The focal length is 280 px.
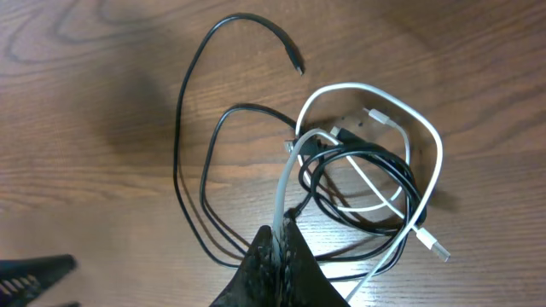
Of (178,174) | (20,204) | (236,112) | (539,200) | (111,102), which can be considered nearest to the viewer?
(539,200)

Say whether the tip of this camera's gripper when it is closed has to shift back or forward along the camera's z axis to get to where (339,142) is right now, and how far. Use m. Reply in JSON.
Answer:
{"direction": "forward", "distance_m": 0.151}

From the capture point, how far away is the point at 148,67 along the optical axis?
1.113 ft

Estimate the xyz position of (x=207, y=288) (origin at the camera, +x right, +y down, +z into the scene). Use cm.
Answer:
(-7.6, 16.6, 33.5)

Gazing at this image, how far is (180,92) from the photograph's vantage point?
324 millimetres

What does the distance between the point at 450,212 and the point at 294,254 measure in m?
0.223

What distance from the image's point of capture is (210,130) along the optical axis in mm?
315

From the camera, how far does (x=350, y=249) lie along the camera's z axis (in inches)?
10.62

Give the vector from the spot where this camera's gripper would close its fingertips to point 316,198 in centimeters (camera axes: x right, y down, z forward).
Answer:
(4.5, 1.0, 17.4)

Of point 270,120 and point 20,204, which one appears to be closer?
point 270,120

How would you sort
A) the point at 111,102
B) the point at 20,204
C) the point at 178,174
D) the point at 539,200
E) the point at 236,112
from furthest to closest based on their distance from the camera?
the point at 20,204, the point at 111,102, the point at 178,174, the point at 236,112, the point at 539,200

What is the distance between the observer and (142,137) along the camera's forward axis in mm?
352

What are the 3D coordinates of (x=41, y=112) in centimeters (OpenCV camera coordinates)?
(-35.0, -6.1, 41.8)

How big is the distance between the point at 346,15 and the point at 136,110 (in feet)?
0.883

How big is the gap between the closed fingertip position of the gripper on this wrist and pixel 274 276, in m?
0.027

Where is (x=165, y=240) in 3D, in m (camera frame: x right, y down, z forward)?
(-0.135, 0.113, 0.352)

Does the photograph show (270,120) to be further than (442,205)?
Yes

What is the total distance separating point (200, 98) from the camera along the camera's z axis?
0.316 meters

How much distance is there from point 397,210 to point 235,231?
0.172 meters

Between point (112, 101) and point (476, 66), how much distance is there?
0.402 meters

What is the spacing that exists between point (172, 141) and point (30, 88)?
28.0 centimetres

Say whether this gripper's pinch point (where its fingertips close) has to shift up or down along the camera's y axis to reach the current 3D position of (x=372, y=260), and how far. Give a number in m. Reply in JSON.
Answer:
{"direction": "down", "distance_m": 0.069}

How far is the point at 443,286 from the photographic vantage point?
243 millimetres

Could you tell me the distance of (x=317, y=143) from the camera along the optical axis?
0.258 m

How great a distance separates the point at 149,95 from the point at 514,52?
0.362m

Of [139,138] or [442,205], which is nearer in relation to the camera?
[442,205]

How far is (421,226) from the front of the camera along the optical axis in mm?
243
